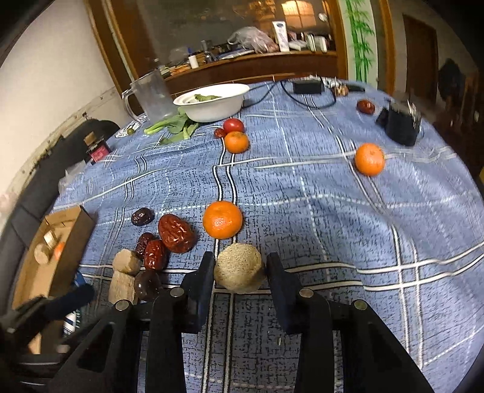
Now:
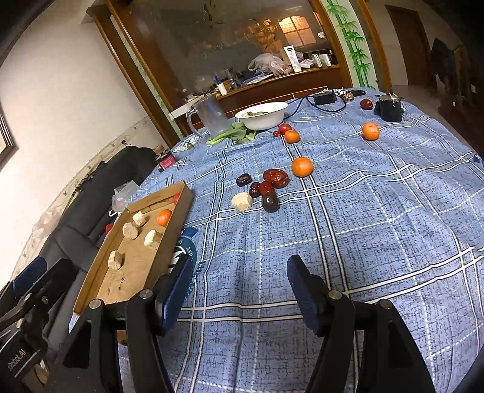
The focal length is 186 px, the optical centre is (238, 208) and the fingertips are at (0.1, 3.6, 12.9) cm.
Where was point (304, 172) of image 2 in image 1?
[219, 234]
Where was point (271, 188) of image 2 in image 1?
[161, 255]
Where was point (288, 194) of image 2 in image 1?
[184, 272]
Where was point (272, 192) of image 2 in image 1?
[159, 263]
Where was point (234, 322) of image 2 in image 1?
out of view
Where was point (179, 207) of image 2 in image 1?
[73, 239]
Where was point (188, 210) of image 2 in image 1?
[86, 242]
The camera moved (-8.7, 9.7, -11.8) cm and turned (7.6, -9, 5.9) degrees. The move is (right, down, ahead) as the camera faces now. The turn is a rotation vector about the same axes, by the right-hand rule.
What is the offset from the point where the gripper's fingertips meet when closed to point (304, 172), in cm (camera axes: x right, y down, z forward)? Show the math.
In image 1: (219, 234)
Lens distortion: small
Corrected for the turn = (219, 234) rotated by (-7.6, 9, -5.9) degrees = (252, 260)
Disparity in y = 260 - 172 = 88 px
Pixels from centre = 260 - 208 = 52 px
Depth = (focal length * move down - pixels from centre * move ahead) / disparity = (186 * 9.7 - 52 * (-11.8)) / 88 = (1804.2 - (-613.6)) / 88 = 2417.8 / 88 = 27.5 cm
Right of the camera: about 10.1 cm
Down from the camera: about -5.6 cm
Offset = (right, down, depth) - fingertips = (10.1, -5.6, 27.5) - (0.1, 3.6, 12.9) = (10.0, -9.2, 14.6) cm
If I closed now, would that point be between the fingertips? no
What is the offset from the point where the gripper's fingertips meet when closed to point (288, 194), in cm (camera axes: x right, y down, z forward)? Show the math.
In image 1: (184, 272)
Lens distortion: small
Corrected for the turn = (184, 272) rotated by (-7.6, 9, -5.9) degrees = (221, 303)
Disparity in y = 303 - 194 = 109 px
Pixels from centre = 303 - 208 = 95 px
Depth = (focal length * move down - pixels from centre * move ahead) / disparity = (186 * 9.7 - 95 * (-11.8)) / 109 = (1804.2 - (-1121)) / 109 = 2925.2 / 109 = 26.8 cm
Right of the camera = (x - centre x) * depth / focal length = (288 - 238) * 26.8 / 186 = 7.2 cm
Down from the camera = (y - centre y) * depth / focal length = (194 - 208) * 26.8 / 186 = -2.0 cm
Offset = (right, down, depth) - fingertips = (7.2, -2.0, 26.8) - (0.1, 3.6, 12.9) = (7.1, -5.6, 13.9) cm
If I closed now, would that point be between the fingertips? no
